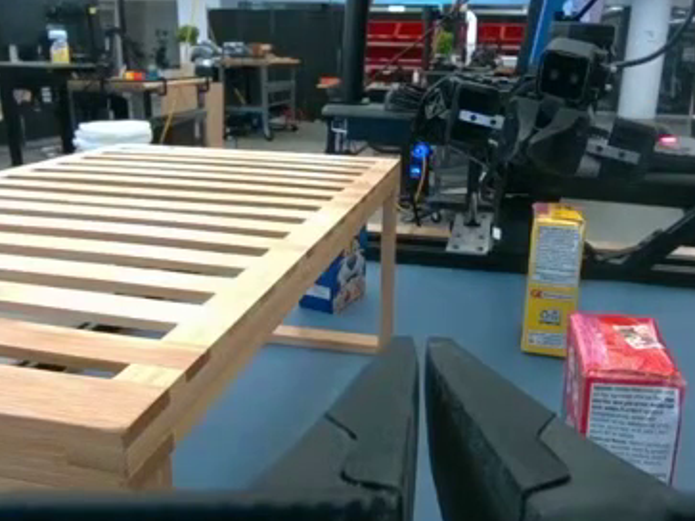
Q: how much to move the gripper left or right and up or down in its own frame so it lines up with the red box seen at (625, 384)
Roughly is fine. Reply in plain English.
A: The in-plane displacement from the gripper axis to the red box seen at (625, 384) amounts to 0.10 m to the right and 0.09 m down.
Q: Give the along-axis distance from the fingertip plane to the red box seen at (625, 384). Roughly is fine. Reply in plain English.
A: The approach depth from the fingertips to the red box seen at (625, 384) is about 0.13 m.
